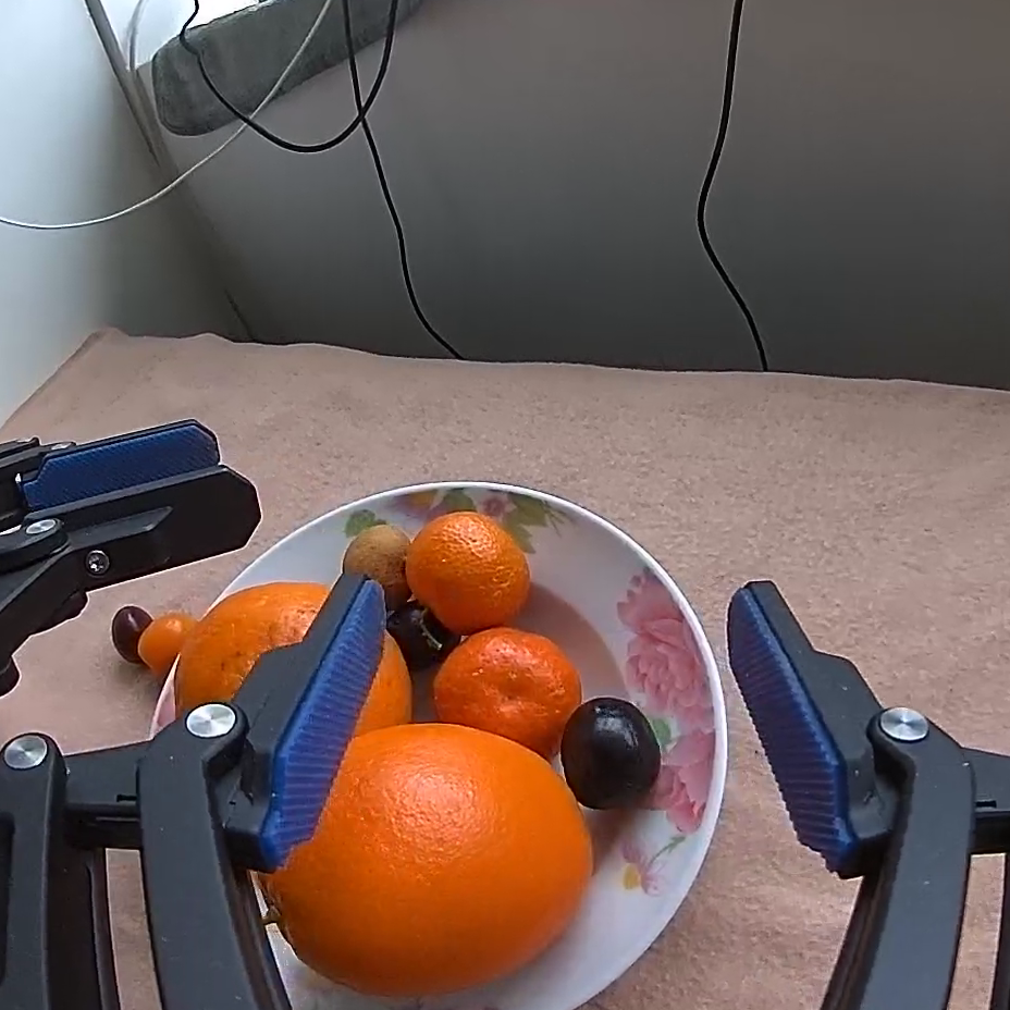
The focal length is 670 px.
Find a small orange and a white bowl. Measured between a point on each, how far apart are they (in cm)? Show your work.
Small orange: at (465, 564), depth ≈ 18.1 cm
White bowl: at (603, 598), depth ≈ 19.1 cm
Offset across the image ≈ 4.1 cm
Depth offset = 19.1 − 18.1 = 1.0 cm
Distance = √(offset across the image² + depth offset²) = √(4.1² + 1.0²) = 4.2 cm
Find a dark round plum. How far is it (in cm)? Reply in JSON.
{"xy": [610, 750], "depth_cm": 14.1}
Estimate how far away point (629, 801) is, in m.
0.144
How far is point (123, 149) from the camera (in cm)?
47.6
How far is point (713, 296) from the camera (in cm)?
40.3
